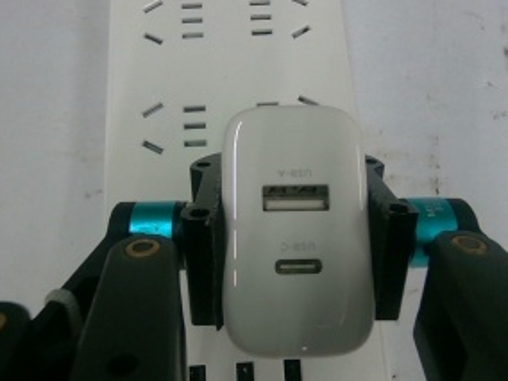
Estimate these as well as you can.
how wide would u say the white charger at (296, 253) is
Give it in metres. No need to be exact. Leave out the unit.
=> 0.03
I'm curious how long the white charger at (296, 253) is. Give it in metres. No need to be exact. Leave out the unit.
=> 0.06
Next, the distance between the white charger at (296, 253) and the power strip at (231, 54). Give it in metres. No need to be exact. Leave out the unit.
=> 0.08
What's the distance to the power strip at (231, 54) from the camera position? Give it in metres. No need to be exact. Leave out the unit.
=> 0.14
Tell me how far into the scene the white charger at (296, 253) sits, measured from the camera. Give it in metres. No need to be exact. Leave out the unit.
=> 0.09
